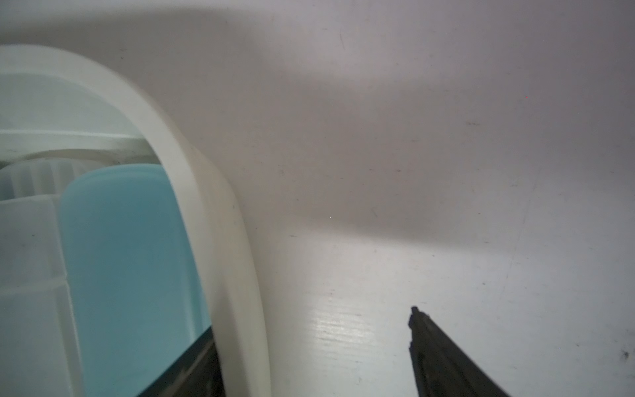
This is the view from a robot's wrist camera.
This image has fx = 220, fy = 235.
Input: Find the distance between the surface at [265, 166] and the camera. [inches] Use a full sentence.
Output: Measured from the camera, the surface at [265, 166] is 5.7 inches away.
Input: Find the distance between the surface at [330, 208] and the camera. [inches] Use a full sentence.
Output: Measured from the camera, the surface at [330, 208] is 5.7 inches away.
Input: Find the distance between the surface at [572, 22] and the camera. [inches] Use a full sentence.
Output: Measured from the camera, the surface at [572, 22] is 5.2 inches away.
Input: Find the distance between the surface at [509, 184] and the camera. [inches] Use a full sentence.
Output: Measured from the camera, the surface at [509, 184] is 5.5 inches away.
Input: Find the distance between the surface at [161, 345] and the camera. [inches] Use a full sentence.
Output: Measured from the camera, the surface at [161, 345] is 4.9 inches away.
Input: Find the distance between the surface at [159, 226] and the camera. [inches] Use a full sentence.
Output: Measured from the camera, the surface at [159, 226] is 4.7 inches away.
